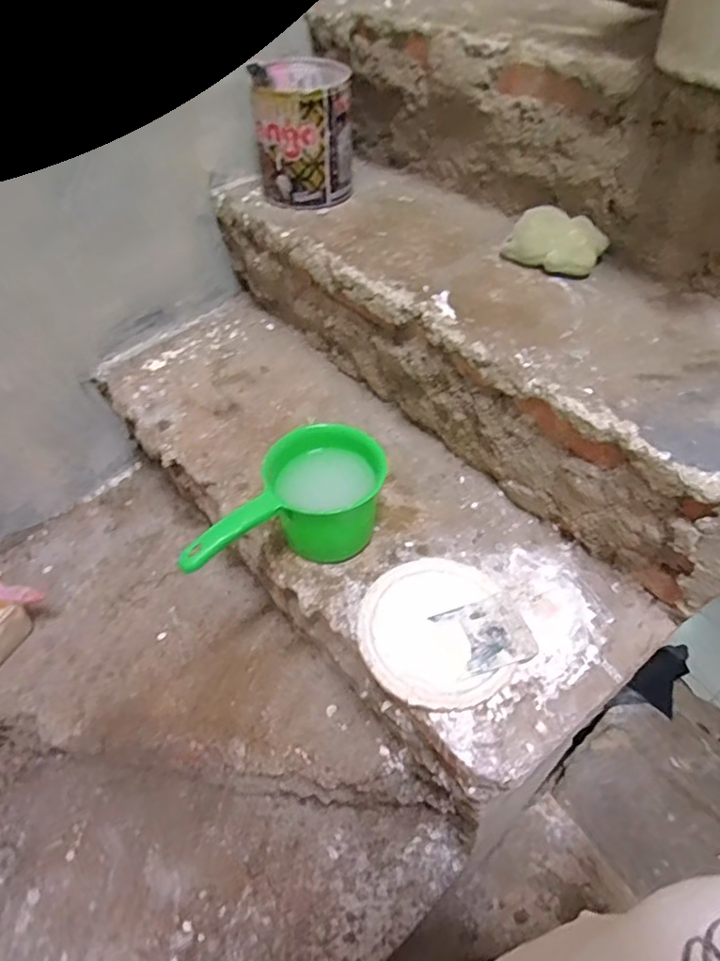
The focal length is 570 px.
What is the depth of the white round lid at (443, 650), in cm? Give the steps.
Edges: (365, 664), (517, 665)
Actual span ≈ 16.8 cm
Span in the image = √((517 - 365)² + (665 - 664)²) = 152 px
Depth = focal length × actual span / span in the image = 570 × 16.8 / 152 = 63.0 cm
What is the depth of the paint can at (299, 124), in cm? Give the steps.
Edges: (299, 57), (299, 208)
Actual span ≈ 22.5 cm
Span in the image = 208 - 57 = 151 px
Depth = focal length × actual span / span in the image = 570 × 22.5 / 151 = 84.9 cm
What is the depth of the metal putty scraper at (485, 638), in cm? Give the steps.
Edges: (428, 617), (536, 655)
Actual span ≈ 12.6 cm
Span in the image = √((536 - 428)² + (655 - 617)²) = 114 px
Depth = focal length × actual span / span in the image = 570 × 12.6 / 114 = 63.0 cm
